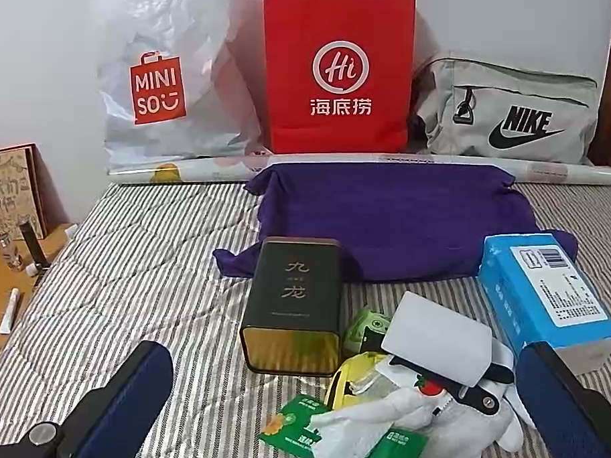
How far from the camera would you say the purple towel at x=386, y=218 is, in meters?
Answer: 0.538 m
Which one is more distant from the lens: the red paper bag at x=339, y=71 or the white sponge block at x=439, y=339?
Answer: the red paper bag
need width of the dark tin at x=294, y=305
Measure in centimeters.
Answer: 7.8 cm
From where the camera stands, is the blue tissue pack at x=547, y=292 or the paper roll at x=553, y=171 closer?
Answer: the blue tissue pack
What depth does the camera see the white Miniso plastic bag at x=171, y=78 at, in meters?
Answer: 0.519 m
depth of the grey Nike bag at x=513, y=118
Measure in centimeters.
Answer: 62.2 cm
